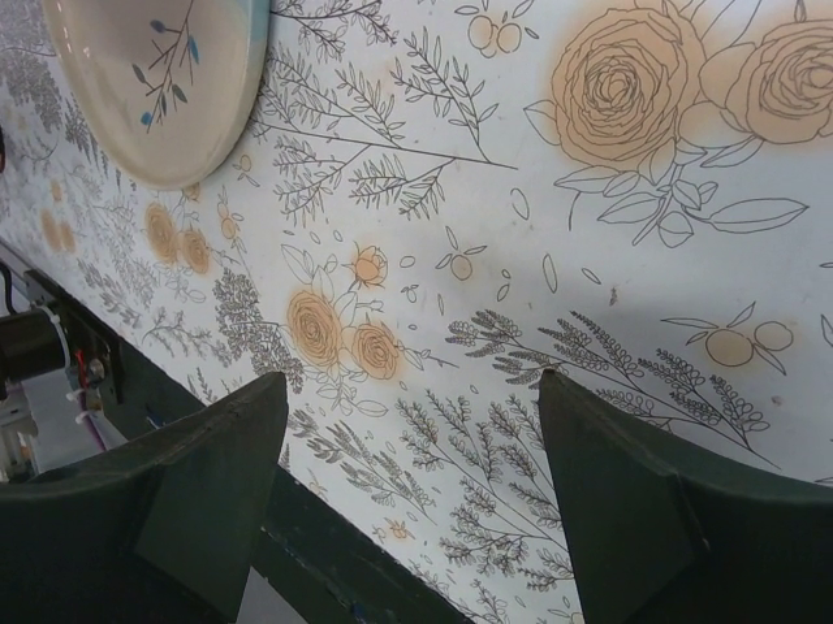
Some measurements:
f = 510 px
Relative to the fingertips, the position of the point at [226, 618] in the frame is lower.
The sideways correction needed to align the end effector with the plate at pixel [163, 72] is 129 mm left.
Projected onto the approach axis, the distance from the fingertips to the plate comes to 180 mm.
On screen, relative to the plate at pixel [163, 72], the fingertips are lower.
